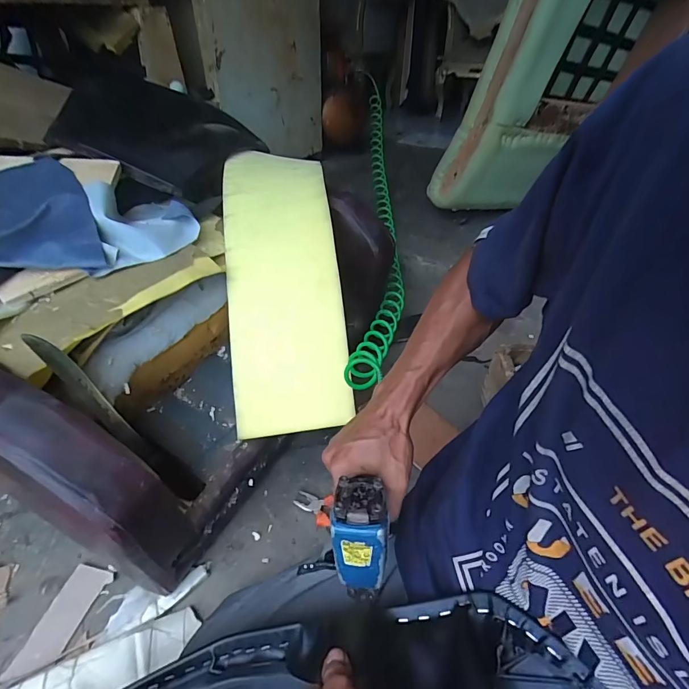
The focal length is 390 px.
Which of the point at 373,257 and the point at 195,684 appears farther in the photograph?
the point at 373,257

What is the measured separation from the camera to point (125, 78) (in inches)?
40.14

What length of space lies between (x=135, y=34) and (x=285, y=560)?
1301 millimetres

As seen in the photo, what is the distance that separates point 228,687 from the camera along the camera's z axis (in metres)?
0.400

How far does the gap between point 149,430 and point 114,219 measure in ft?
1.160

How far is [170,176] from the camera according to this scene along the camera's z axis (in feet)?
2.618

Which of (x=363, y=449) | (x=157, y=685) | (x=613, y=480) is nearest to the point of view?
(x=613, y=480)

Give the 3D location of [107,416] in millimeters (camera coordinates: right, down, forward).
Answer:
(-355, 109, 586)

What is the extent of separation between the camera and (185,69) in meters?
1.158

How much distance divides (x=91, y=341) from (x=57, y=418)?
19.1cm

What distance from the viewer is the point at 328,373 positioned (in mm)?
702

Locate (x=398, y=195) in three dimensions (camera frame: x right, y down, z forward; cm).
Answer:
(20.1, -55.4, 145.1)

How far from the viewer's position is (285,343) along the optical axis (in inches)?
27.81

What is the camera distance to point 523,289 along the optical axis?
34.4 cm

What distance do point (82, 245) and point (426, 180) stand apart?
1250mm

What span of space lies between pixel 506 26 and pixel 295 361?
1.092 m

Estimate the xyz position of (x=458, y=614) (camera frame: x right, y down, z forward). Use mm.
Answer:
(109, 257, 372)

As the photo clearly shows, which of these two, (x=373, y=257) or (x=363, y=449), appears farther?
(x=373, y=257)

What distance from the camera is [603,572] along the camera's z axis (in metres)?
0.233

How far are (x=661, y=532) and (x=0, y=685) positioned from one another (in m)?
0.822

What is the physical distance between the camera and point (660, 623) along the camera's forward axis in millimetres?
202

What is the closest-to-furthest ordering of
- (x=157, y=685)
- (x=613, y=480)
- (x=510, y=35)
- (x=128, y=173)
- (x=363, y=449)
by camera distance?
(x=613, y=480) → (x=363, y=449) → (x=157, y=685) → (x=128, y=173) → (x=510, y=35)
